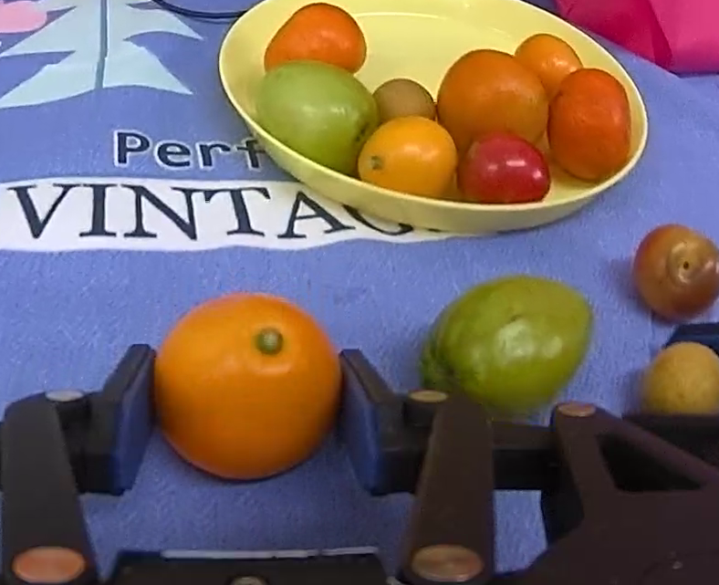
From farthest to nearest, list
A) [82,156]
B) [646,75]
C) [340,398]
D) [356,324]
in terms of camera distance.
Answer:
1. [646,75]
2. [82,156]
3. [356,324]
4. [340,398]

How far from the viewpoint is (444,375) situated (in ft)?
0.577

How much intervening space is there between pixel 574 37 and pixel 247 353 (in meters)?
0.283

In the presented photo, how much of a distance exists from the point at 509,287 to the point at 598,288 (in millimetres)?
68

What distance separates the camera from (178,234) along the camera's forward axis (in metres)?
0.219

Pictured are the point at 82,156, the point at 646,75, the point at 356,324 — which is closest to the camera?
the point at 356,324

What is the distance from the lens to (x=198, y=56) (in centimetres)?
31.0

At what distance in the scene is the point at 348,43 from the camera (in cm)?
27.1

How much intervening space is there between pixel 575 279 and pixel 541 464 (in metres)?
0.140

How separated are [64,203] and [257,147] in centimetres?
7.9

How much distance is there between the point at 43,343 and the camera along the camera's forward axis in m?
0.180

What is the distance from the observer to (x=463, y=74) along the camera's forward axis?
0.819 feet

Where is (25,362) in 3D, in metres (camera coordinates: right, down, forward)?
(-0.091, 0.021, 0.174)

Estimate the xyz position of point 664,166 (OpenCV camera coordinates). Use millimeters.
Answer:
(142, -53, 291)

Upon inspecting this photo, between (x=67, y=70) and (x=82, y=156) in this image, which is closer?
(x=82, y=156)

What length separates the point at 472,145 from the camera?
236 millimetres

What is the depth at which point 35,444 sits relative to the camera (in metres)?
0.083

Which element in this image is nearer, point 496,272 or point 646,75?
point 496,272

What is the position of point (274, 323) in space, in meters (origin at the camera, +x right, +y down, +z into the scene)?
(-0.016, 0.006, 0.133)

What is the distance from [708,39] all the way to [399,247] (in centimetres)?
27.0

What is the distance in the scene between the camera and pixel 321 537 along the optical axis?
14.6cm

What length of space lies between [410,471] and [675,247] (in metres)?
0.145

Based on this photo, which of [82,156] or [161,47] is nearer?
[82,156]
